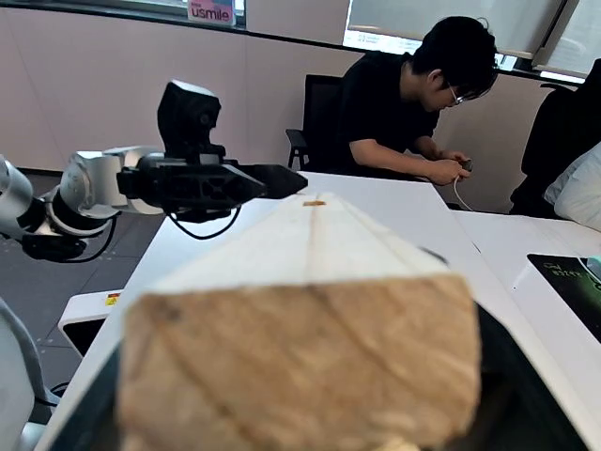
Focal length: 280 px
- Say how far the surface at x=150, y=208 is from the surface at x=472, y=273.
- It's about 0.598 m.
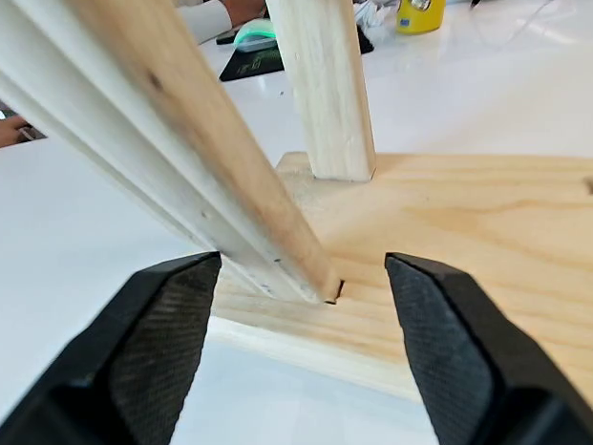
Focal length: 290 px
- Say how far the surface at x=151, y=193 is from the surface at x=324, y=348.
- It's about 0.091 m.
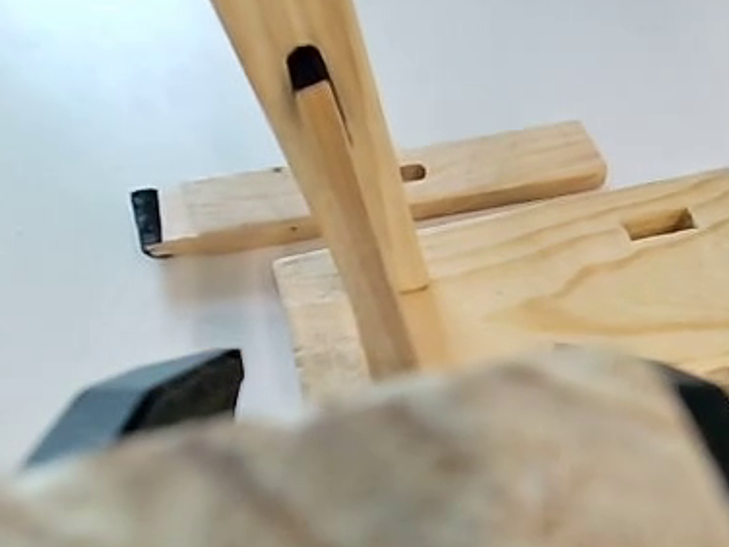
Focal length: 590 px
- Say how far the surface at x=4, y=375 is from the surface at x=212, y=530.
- It's about 0.251 m.
